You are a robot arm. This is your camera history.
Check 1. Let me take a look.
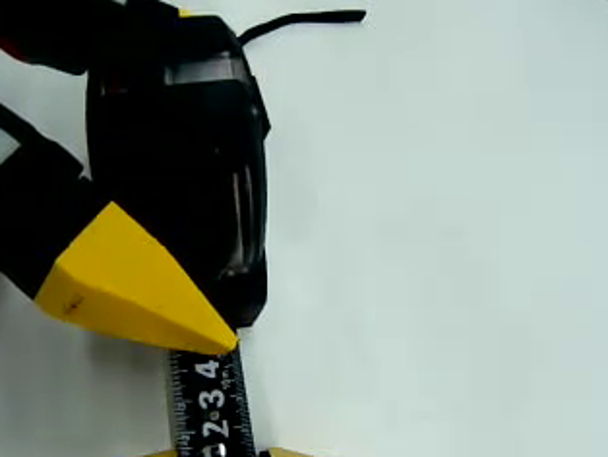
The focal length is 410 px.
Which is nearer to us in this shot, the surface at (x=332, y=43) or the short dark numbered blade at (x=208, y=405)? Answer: the short dark numbered blade at (x=208, y=405)
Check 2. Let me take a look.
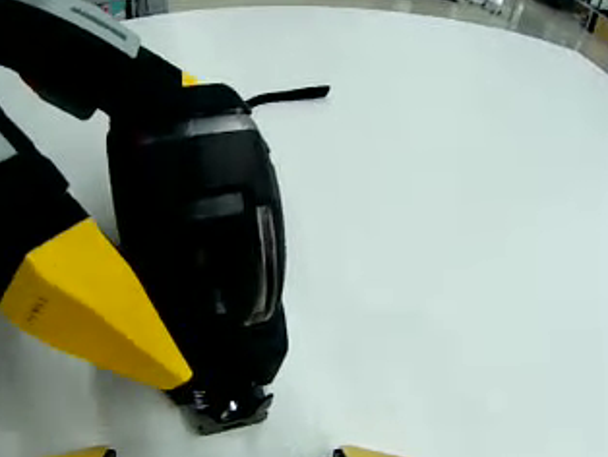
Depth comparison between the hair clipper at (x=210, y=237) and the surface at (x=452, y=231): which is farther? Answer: the surface at (x=452, y=231)
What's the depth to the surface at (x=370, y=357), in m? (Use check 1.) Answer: 0.141 metres
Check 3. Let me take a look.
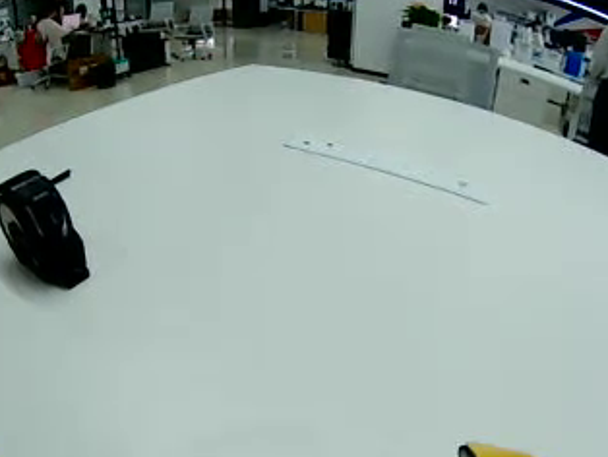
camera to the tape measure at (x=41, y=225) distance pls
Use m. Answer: 0.275 metres
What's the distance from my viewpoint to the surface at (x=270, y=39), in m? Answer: 5.844 metres
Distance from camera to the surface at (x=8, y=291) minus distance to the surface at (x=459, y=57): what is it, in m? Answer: -1.212 metres
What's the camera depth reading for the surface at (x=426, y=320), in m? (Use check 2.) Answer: 0.172 metres
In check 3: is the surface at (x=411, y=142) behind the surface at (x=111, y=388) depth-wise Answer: yes
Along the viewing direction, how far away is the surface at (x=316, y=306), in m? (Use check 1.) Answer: 0.149 metres
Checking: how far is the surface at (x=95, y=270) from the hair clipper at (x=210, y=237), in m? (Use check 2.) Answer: 0.027 metres
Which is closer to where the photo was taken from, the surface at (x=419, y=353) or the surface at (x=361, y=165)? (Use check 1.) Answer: the surface at (x=419, y=353)
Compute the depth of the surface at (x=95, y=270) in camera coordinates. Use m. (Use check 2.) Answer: 0.079 metres
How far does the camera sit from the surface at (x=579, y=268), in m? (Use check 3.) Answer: 0.392 metres
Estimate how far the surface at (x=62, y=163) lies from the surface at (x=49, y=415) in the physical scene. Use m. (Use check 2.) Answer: 0.155 metres
